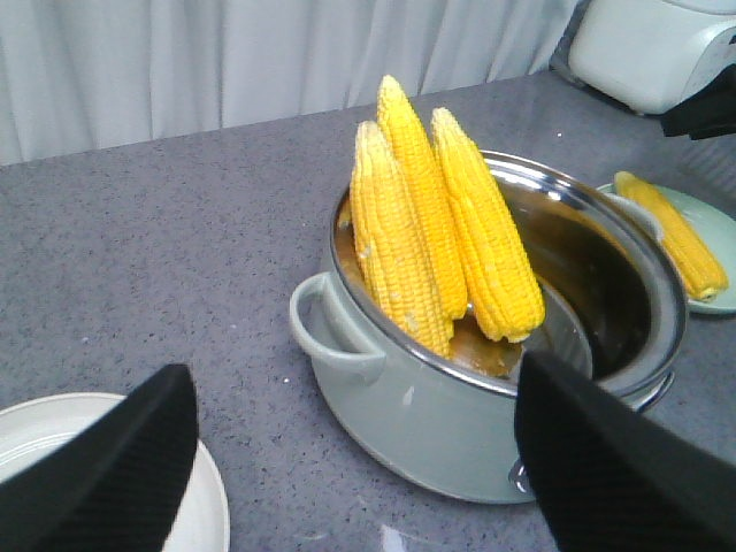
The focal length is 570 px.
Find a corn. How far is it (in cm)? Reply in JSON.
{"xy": [504, 292], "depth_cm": 41.4}
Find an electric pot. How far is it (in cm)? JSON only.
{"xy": [430, 414], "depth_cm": 33.0}
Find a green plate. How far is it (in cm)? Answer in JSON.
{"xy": [711, 223], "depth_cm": 66.2}
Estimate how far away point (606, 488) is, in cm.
8.4
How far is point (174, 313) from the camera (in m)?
0.486
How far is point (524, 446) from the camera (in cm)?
11.6
